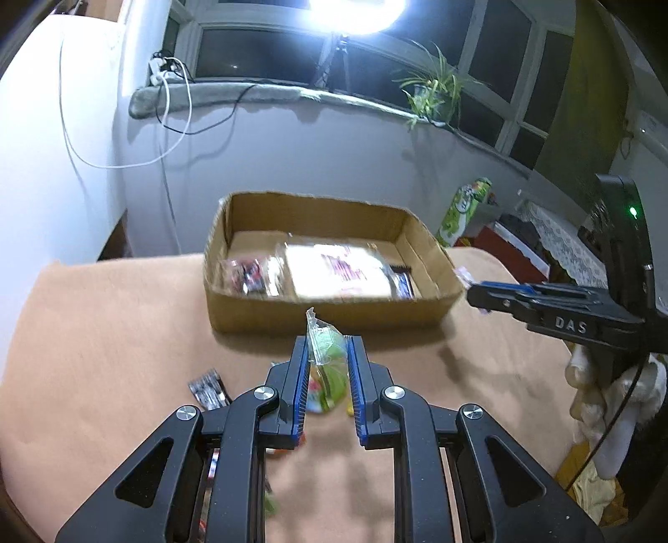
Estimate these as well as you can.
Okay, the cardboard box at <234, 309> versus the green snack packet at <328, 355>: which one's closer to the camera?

Pretty sure it's the green snack packet.

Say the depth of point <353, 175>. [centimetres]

Roughly 71.5 cm.

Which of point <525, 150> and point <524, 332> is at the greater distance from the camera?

Point <525, 150> is further.

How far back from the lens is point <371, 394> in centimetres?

7.7 cm.

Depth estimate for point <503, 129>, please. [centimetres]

Point <503, 129> sits about 150.3 cm away.

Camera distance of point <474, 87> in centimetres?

It's about 120.5 cm away.

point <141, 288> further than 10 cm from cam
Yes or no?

yes

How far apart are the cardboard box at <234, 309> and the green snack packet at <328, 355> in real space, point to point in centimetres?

10.9 cm or so.

